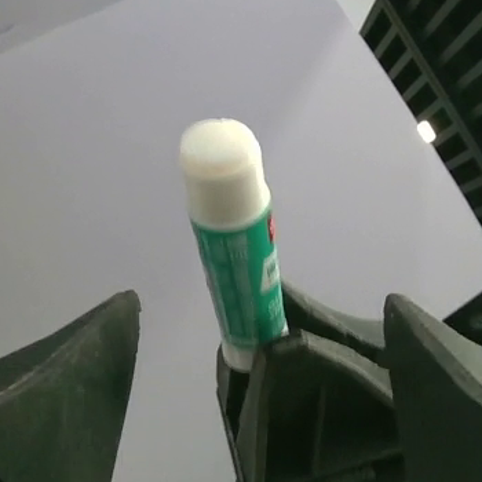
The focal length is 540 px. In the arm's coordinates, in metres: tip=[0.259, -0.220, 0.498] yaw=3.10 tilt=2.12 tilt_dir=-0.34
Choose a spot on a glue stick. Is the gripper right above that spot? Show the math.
Glue stick: pixel (221, 154)
Going straight down, the gripper lands at: (261, 304)
Error right in the image ≈ -0.017 m
Error up in the image ≈ -0.049 m, ignoring height (the point only appears above the landing spot because of the viewpoint)
Image right, in the arm's axes = (cos(yaw), sin(yaw)) = (cos(3.10), sin(3.10)) = (-0.999, 0.042)
Image up, in the arm's axes = (-sin(yaw), cos(yaw)) = (-0.042, -0.999)
Move = error right × image right + error up × image up = -0.017 × (-0.999, 0.042) + (-0.049) × (-0.042, -0.999) = (0.019, 0.048) m
Target = tip + move = (0.259, -0.220) + (0.019, 0.048) = (0.278, -0.172) m
Length of the move = √(0.019² + 0.048²) = 0.052 m
Lined up (within 0.02 m)? 0.052 ≥ 0.02, so no
